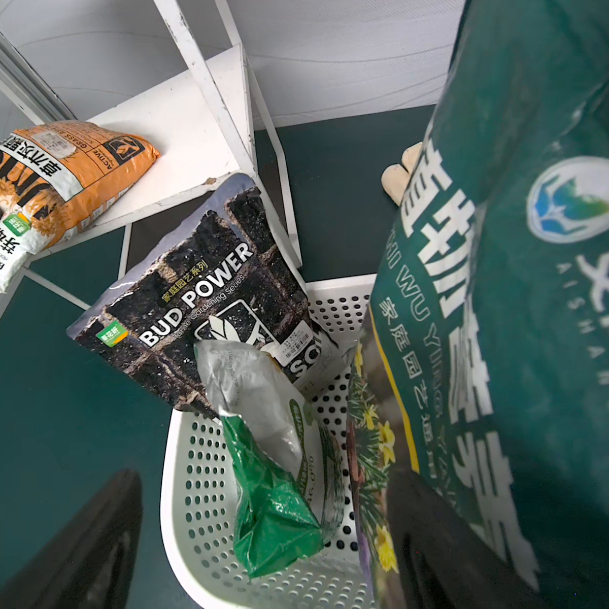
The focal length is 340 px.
Operator: In a top-bottom mirrored copy of this photo, which side shows the large dark green printed bag @ (581,106), left or right?
[a] right [b] left
Robot: [a]
Operator: If this photo were rotated 180 degrees, would the large dark green printed bag @ (581,106) end up left of centre?
[a] no [b] yes
Robot: [b]
